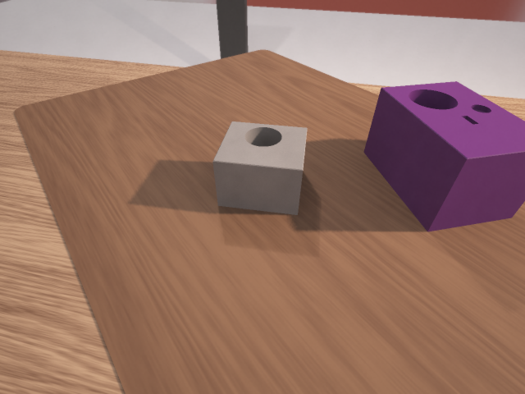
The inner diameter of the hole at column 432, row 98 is 3.6 centimeters.
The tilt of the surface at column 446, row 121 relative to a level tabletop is 0 degrees.
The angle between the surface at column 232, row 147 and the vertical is 90 degrees.
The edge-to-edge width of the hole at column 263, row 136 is 2.9 centimeters.
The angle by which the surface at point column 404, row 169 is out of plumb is 0 degrees.
